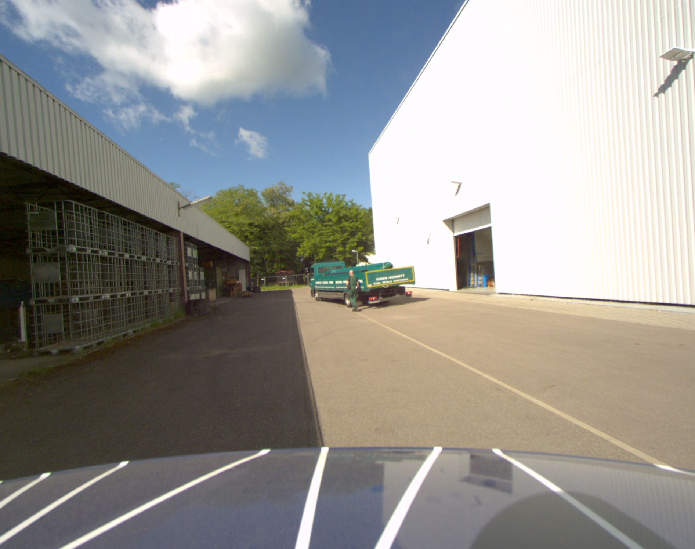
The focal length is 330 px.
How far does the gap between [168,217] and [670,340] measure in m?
15.2

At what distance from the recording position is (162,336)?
10201mm

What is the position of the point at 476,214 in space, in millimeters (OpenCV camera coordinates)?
(6851, -3205, 18730)

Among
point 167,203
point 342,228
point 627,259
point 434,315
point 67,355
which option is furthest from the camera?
point 342,228

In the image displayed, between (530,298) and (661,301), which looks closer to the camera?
(661,301)

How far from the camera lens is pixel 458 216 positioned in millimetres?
20517

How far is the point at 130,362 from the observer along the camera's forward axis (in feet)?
22.7

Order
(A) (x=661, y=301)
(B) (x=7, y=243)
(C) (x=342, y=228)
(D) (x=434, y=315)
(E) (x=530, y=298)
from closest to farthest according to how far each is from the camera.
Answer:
(A) (x=661, y=301), (D) (x=434, y=315), (E) (x=530, y=298), (B) (x=7, y=243), (C) (x=342, y=228)

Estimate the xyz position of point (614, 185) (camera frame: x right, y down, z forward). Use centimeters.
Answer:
(762, -256, 1026)

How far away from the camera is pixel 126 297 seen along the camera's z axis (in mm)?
9308

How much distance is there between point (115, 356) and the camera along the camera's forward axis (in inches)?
295

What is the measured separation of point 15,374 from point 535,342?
34.3 feet

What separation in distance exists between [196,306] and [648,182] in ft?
52.3

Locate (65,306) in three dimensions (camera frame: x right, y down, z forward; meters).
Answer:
(-7.17, 0.81, 7.94)

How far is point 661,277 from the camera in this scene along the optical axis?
30.3 feet

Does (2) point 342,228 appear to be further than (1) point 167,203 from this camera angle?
Yes

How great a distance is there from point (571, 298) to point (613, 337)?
5.30 m

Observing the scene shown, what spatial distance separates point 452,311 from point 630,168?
255 inches

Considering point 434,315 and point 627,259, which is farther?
point 434,315

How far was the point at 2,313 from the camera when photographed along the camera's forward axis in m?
7.34

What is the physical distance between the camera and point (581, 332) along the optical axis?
309 inches

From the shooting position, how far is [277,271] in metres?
63.4

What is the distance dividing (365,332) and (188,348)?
491 centimetres
